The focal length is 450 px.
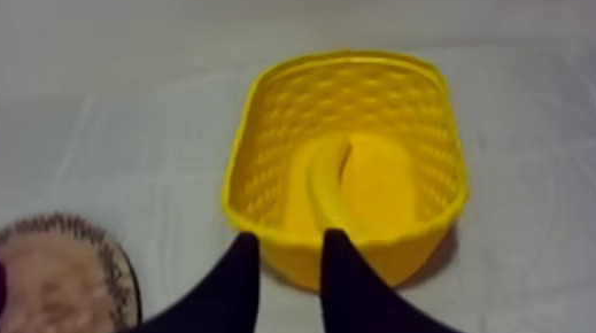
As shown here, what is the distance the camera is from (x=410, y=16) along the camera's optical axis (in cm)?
57.8

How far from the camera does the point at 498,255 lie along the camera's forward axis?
374 millimetres

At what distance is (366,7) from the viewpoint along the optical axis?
571 millimetres

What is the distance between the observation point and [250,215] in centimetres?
36.7

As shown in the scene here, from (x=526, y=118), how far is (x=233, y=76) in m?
0.389

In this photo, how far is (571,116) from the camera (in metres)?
0.471

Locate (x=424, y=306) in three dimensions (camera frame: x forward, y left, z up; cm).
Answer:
(35.3, -10.6, -11.8)

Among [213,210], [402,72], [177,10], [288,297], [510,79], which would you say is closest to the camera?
[288,297]

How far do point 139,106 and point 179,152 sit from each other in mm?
130

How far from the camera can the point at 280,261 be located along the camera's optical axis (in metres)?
0.329

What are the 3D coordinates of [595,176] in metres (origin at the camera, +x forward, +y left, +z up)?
(0.409, -0.324, -0.011)

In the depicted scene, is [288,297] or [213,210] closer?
[288,297]

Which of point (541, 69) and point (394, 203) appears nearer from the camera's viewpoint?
point (394, 203)

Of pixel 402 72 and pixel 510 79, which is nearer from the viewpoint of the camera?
pixel 402 72

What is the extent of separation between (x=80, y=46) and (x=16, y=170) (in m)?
0.210

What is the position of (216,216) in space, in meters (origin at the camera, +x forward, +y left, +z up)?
(0.450, 0.083, -0.051)

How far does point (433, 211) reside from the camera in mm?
387

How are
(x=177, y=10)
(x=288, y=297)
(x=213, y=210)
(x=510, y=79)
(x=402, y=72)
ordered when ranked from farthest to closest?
(x=177, y=10) > (x=510, y=79) > (x=213, y=210) > (x=402, y=72) > (x=288, y=297)

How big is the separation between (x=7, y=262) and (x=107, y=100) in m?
0.287

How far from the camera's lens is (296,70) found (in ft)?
1.419

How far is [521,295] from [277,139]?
0.911ft

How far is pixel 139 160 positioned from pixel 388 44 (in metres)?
0.369

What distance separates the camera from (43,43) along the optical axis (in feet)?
1.968
